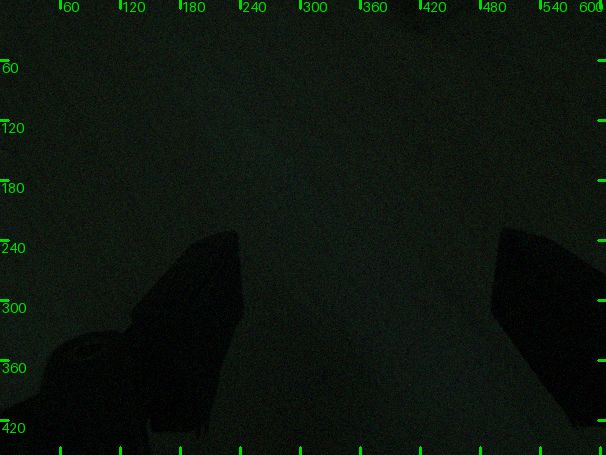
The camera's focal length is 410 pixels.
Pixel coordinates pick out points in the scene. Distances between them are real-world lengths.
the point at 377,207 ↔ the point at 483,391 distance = 78 millimetres
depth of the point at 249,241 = 148 millimetres
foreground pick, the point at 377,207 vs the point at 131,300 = the point at 131,300
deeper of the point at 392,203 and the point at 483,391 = the point at 392,203
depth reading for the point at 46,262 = 133 millimetres
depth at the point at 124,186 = 147 millimetres
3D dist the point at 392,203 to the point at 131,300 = 101 millimetres
